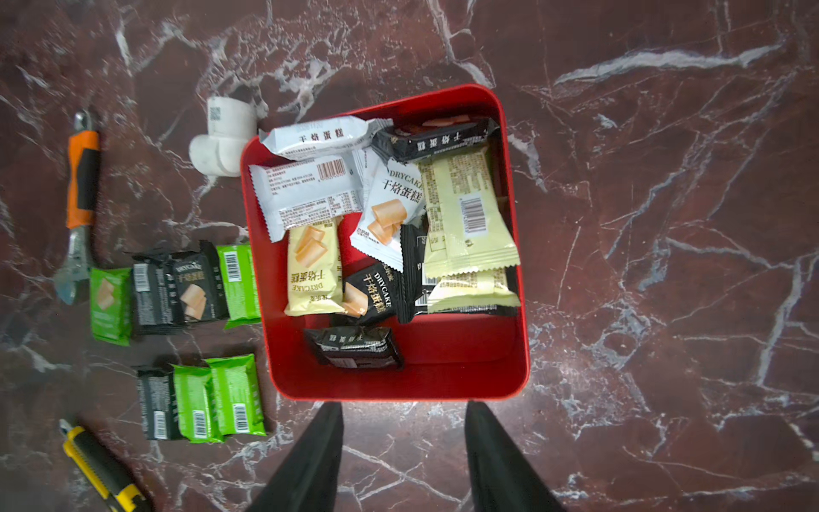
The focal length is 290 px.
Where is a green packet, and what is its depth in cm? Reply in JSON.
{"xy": [240, 417], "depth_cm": 28.2}
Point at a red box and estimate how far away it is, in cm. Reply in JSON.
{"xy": [465, 353], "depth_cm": 23.8}
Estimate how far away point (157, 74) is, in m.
0.293
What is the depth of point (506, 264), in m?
0.168
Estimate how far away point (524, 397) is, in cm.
23.5
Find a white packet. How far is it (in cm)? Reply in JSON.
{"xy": [303, 141], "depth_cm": 18.6}
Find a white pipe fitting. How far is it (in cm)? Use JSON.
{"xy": [214, 150], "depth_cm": 24.3}
